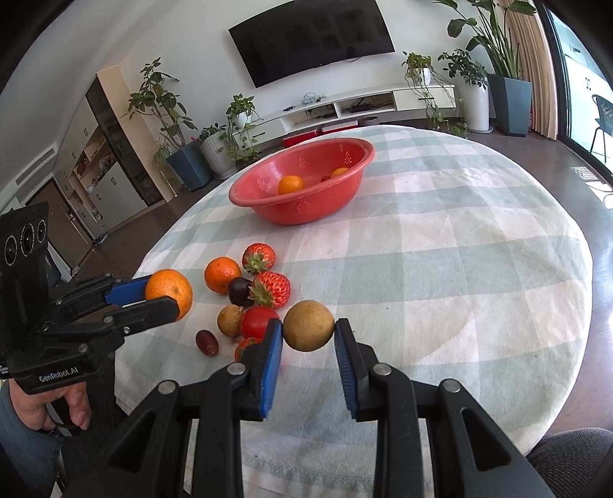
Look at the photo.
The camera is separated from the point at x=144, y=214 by 294.8 centimetres.
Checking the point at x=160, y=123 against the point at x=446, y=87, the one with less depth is the point at x=446, y=87.
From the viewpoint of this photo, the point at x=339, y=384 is 13.8 centimetres away.
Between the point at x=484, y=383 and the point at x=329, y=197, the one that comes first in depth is the point at x=484, y=383.
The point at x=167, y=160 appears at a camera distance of 214.1 centimetres.
